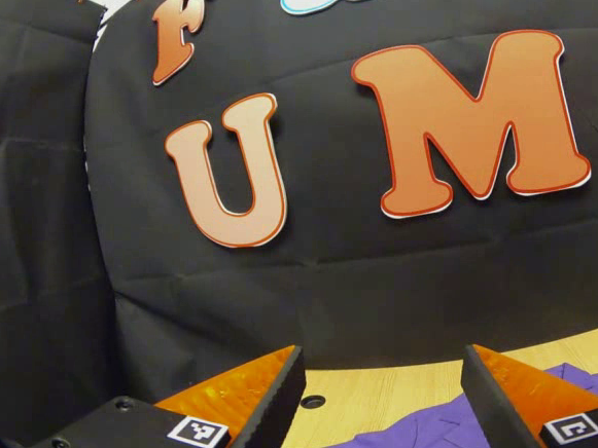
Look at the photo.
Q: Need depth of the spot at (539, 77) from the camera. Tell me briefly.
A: In camera coordinates, the spot at (539, 77) has a depth of 37.9 centimetres.
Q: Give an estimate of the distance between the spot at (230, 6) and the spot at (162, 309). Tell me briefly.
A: Going straight from the spot at (230, 6) to the spot at (162, 309) covers 90.1 centimetres.
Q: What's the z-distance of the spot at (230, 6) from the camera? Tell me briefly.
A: Looking through the camera, the spot at (230, 6) is about 61.9 centimetres away.
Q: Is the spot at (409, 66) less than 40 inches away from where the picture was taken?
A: yes
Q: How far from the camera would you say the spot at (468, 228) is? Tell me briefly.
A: The spot at (468, 228) lies at roughly 52.0 centimetres from the camera.
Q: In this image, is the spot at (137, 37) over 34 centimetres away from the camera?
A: yes
